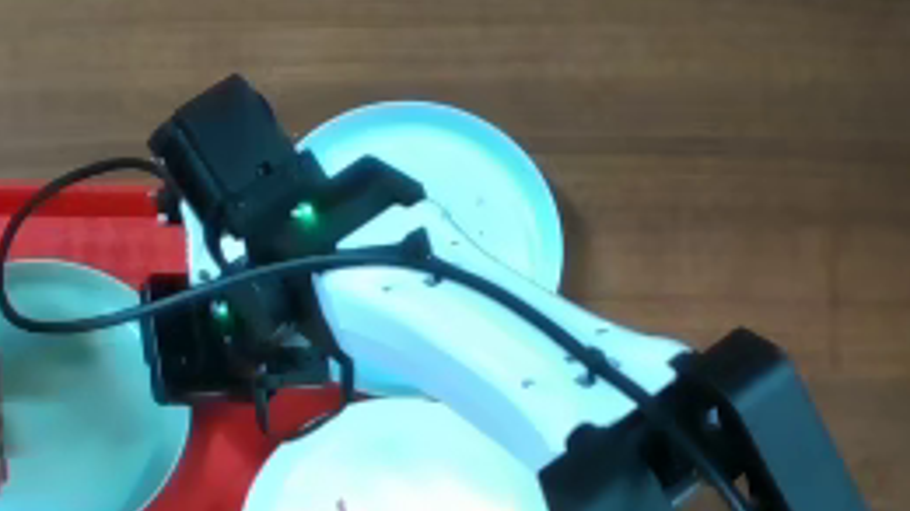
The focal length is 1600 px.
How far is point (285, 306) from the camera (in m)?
0.695
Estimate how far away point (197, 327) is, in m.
0.840
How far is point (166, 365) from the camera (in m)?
0.836
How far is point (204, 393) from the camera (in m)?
0.845
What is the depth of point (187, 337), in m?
0.845
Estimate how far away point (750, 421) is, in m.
0.528
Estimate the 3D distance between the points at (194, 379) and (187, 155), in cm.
12.9
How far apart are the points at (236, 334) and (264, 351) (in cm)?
1.7
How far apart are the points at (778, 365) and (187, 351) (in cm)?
38.1
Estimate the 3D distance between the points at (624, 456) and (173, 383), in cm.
35.9
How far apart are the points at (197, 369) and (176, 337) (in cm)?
2.0
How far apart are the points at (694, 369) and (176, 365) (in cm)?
35.8
